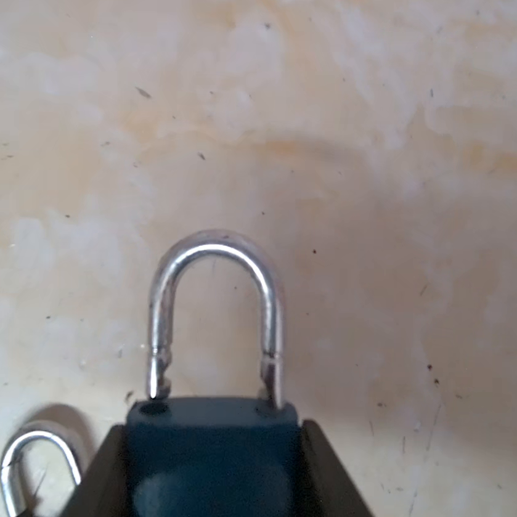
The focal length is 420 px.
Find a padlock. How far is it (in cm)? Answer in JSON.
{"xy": [211, 448], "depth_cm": 8.0}
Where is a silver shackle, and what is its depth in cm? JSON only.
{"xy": [174, 261], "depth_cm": 9.4}
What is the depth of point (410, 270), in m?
0.160
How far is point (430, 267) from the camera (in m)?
0.161
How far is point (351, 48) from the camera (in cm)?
17.1
